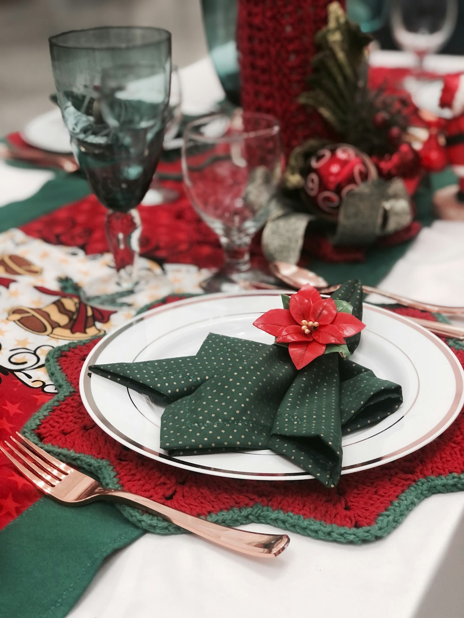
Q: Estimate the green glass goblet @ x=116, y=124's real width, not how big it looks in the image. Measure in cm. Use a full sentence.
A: The real width of the green glass goblet @ x=116, y=124 is roughly 8.4 centimeters.
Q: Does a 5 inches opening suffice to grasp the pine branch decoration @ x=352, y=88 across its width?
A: yes
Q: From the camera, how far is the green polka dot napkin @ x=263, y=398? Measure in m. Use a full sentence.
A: The estimated depth of the green polka dot napkin @ x=263, y=398 from the camera is 0.683 meters.
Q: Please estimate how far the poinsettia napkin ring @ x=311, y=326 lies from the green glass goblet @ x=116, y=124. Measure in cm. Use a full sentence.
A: Going straight from the poinsettia napkin ring @ x=311, y=326 to the green glass goblet @ x=116, y=124 covers 26.9 centimeters.
